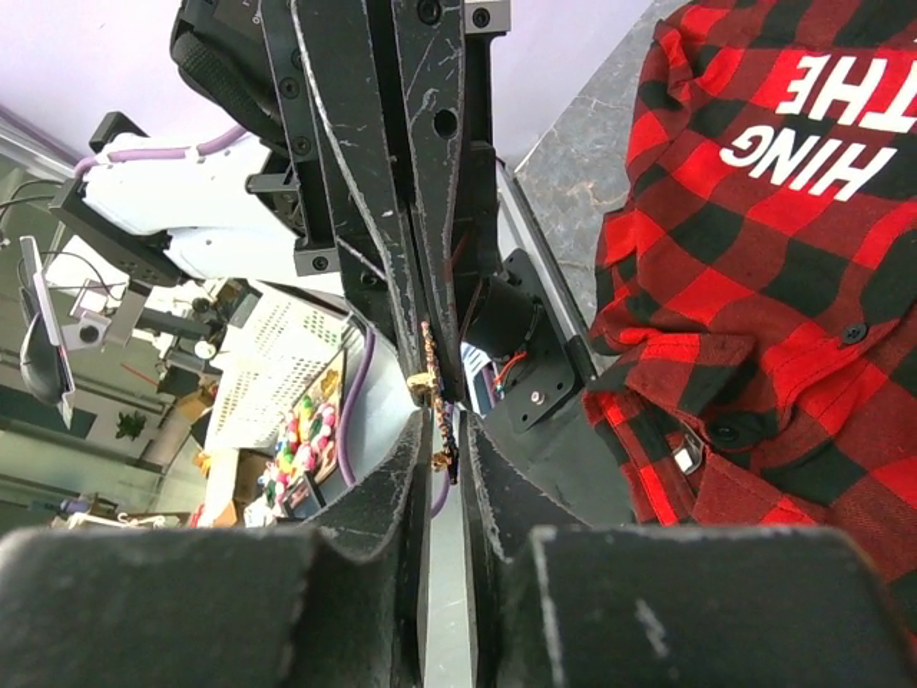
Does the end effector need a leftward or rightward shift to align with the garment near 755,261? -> For the garment near 755,261, it's right.
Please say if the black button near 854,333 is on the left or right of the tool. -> Should be right.
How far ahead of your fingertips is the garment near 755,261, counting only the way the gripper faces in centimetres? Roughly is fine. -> Estimated 16 cm.
